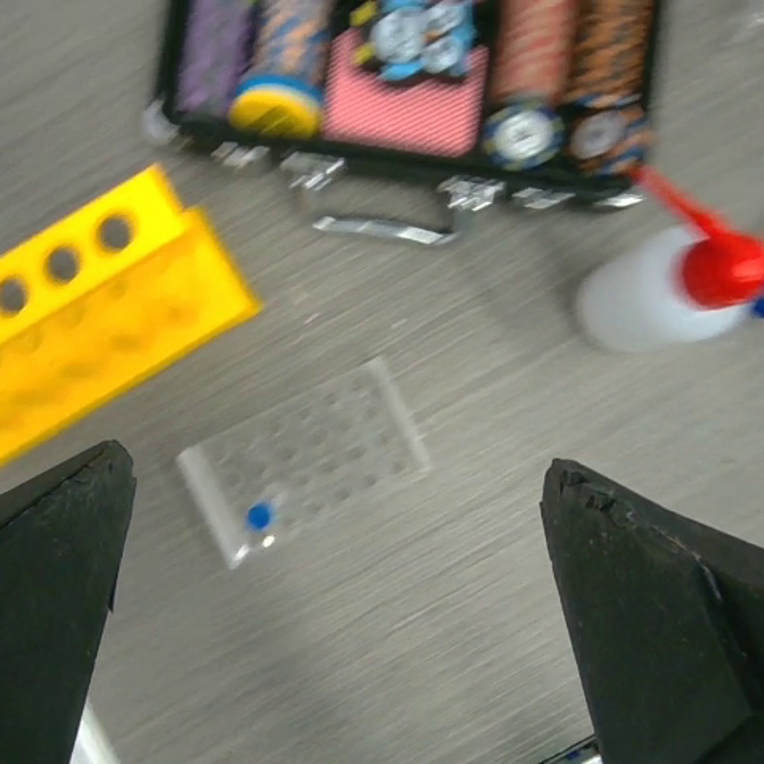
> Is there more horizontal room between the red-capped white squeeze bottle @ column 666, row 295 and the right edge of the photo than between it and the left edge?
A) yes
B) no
B)
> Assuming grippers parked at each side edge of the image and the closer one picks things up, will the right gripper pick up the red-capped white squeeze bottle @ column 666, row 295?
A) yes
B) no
A)
